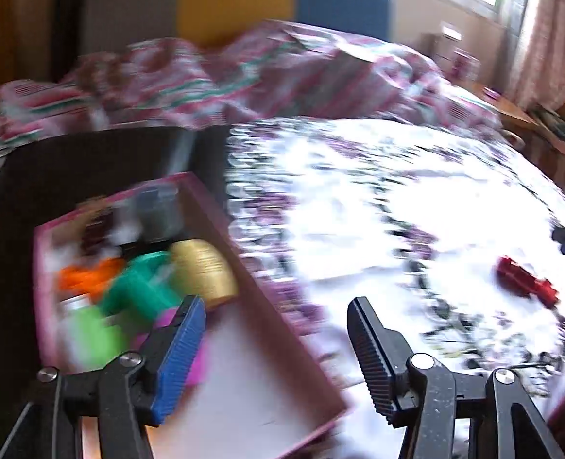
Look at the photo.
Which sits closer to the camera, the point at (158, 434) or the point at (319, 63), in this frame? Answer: the point at (158, 434)
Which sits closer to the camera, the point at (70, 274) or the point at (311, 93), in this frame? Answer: the point at (70, 274)
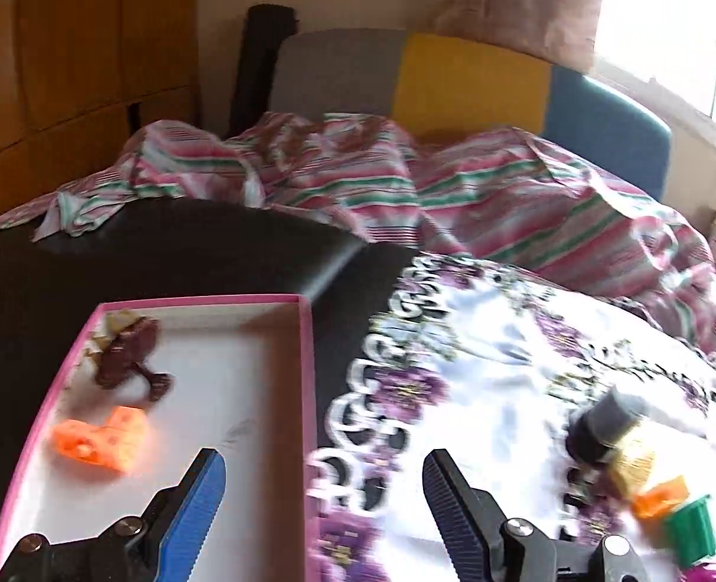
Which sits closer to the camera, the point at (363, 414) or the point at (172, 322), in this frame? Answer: the point at (363, 414)
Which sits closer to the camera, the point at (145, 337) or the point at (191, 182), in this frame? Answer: the point at (145, 337)
